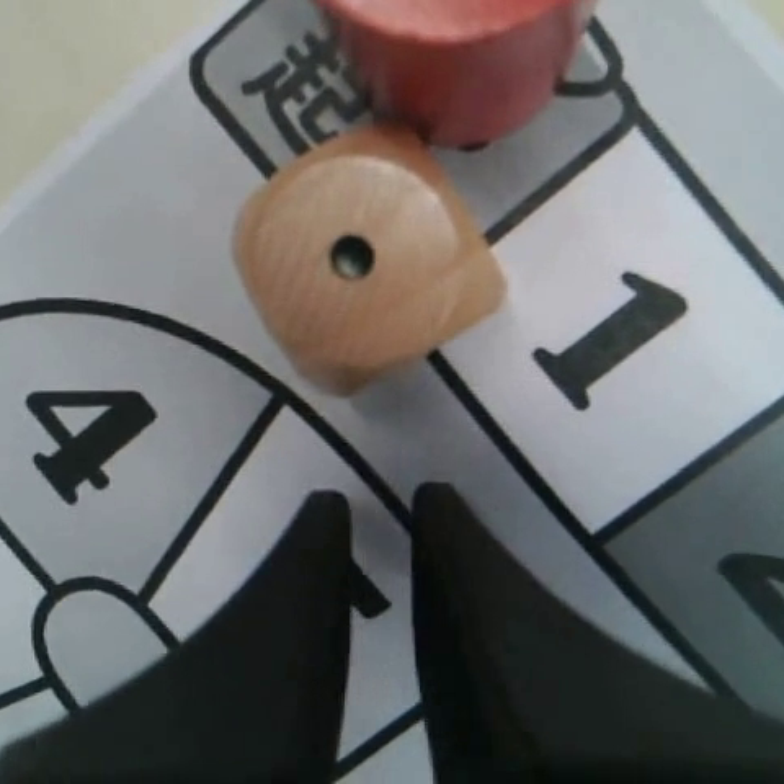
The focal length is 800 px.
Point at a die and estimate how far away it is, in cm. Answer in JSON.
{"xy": [366, 262], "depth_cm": 10.0}
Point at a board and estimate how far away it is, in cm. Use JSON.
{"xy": [75, 445], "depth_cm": 13.8}
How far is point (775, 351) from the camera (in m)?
0.121
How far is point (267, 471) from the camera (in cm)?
13.4
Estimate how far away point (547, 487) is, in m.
0.128
